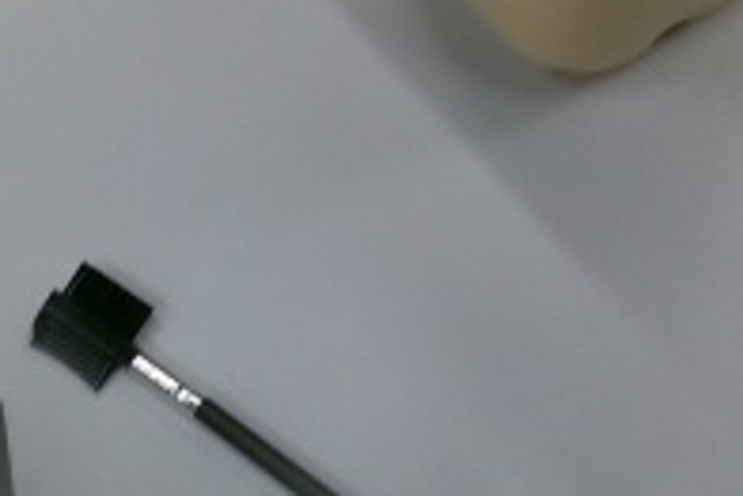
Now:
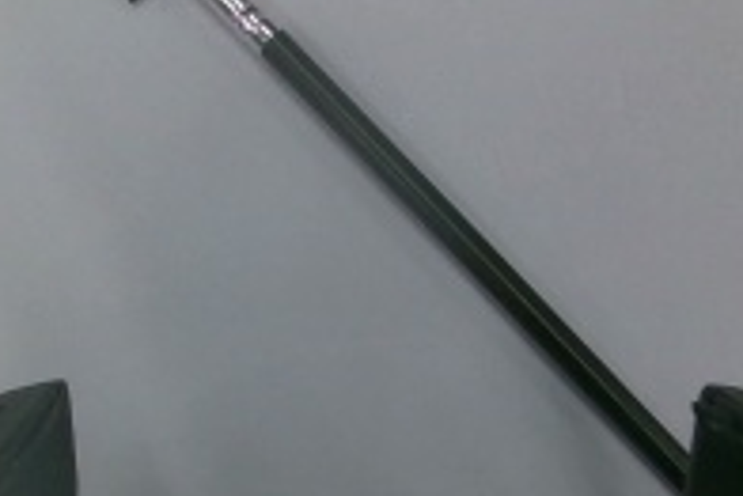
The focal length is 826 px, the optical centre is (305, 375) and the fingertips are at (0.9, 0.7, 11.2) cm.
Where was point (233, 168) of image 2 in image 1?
out of view
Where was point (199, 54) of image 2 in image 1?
[147, 421]
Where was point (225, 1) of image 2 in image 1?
[163, 384]
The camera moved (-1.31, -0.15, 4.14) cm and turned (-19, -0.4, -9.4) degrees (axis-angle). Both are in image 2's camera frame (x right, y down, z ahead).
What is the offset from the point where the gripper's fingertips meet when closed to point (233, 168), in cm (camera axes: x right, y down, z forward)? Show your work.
In image 1: out of view, so can't triangulate
Depth ≈ 14.9 cm
Right of the camera = (x - centre x) * depth / focal length = (233 - 305) * 14.9 / 826 = -1.3 cm
Down from the camera = (y - centre y) * depth / focal length = (168 - 375) * 14.9 / 826 = -3.7 cm
Offset = (right, down, depth) - fingertips = (-1.3, -3.7, 14.9) - (0.9, 0.7, 11.2) = (-2.2, -4.4, 3.7) cm
If I closed now, would that point be between the fingertips? no
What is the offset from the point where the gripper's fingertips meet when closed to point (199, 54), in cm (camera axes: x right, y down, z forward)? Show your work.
In image 1: (147, 421)
Lens distortion: small
Without the rotation = (147, 421) rotated by (19, 0.4, 9.4) degrees = (164, 115)
Parallax in y = 115 - 54 = 61 px
Pixels from centre = 115 - 375 = -260 px
Depth = (focal length * move down - pixels from centre * move ahead) / parallax = (826 * (-0.15) - (-260) * 4.14) / 61 = (-123.9 - (-1076.4)) / 61 = 952.5 / 61 = 15.6 cm
Right of the camera = (x - centre x) * depth / focal length = (199 - 305) * 15.6 / 826 = -2.0 cm
Down from the camera = (y - centre y) * depth / focal length = (54 - 375) * 15.6 / 826 = -6.1 cm
Offset = (right, down, depth) - fingertips = (-2.0, -6.1, 15.6) - (0.9, 0.7, 11.2) = (-2.9, -6.8, 4.4) cm
If I closed now, would that point be between the fingertips? no
